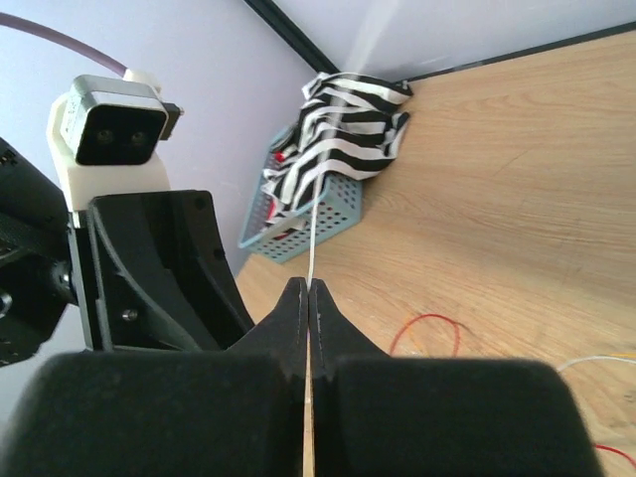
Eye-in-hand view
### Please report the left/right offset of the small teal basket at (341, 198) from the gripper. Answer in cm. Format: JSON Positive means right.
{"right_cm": 3.5}

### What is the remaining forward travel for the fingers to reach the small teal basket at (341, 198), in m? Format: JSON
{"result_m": 0.322}

